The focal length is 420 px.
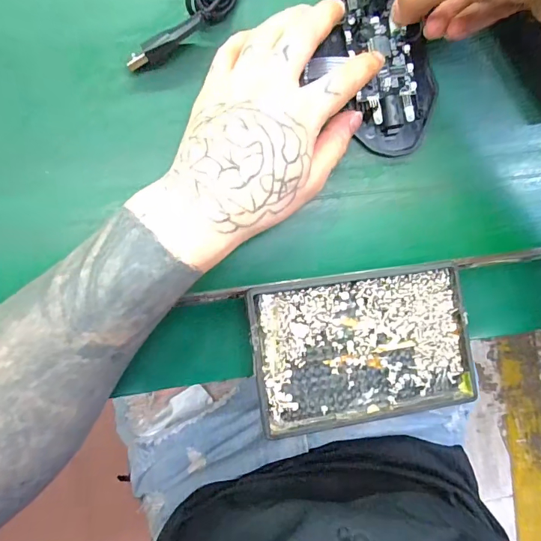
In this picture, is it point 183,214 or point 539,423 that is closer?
point 183,214

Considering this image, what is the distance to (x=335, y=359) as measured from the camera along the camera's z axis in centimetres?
26.3

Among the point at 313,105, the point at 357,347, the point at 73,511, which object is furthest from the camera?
the point at 73,511

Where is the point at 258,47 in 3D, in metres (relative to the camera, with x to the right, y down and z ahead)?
(-0.006, -0.123, 0.230)

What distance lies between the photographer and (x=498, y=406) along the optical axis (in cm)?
115.2

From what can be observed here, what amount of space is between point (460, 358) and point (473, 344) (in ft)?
3.283

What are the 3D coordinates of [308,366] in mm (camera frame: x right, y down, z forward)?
(24, 60, 262)

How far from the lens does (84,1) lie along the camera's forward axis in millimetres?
267

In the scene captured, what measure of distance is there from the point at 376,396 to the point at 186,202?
16.8 cm

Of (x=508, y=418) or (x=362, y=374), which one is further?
(x=508, y=418)

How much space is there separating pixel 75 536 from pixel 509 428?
116.2 centimetres

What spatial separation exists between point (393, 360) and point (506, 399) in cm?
108.5

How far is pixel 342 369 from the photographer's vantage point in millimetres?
263

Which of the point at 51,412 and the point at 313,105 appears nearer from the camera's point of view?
the point at 51,412

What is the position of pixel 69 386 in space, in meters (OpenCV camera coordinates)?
(-0.097, 0.056, 0.201)

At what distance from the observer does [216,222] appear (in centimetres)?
21.3

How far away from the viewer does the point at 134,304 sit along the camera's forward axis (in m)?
0.204

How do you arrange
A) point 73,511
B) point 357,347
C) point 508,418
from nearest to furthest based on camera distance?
point 357,347 < point 73,511 < point 508,418

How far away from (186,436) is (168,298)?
244mm

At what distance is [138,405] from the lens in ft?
1.409

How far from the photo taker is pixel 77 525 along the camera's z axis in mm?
1020

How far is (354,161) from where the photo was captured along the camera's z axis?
0.278 meters

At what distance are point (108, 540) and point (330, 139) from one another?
1.165 m
